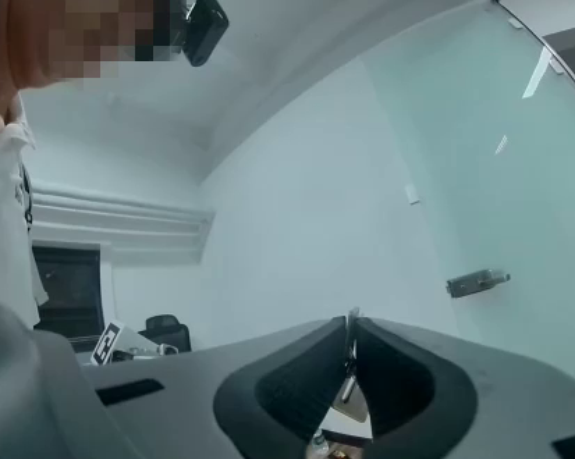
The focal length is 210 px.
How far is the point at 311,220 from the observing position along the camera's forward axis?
1187 millimetres

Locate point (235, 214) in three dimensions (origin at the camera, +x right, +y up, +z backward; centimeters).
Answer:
(-43.2, 11.8, -180.0)

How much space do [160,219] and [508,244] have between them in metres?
2.663

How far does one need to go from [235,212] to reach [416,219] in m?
1.427

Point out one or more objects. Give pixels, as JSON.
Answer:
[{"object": "thin silver metal key", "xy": [348, 391]}]

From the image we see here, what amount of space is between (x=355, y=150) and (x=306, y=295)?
83.8 cm

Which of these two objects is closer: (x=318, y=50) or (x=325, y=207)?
(x=325, y=207)

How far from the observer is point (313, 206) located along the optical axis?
1184 millimetres

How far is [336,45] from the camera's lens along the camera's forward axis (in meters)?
1.389

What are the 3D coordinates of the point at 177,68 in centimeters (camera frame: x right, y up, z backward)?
(-133.9, 171.6, -196.6)

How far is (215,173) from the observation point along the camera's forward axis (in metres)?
2.229

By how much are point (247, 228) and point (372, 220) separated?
1.016 metres

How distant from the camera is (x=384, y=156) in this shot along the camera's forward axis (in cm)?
89.2

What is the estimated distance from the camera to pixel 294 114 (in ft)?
4.645

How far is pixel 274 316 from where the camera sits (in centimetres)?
134.3

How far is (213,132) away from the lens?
267.7 centimetres

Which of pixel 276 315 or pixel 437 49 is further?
pixel 276 315

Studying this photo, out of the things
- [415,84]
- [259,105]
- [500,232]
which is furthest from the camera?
[259,105]
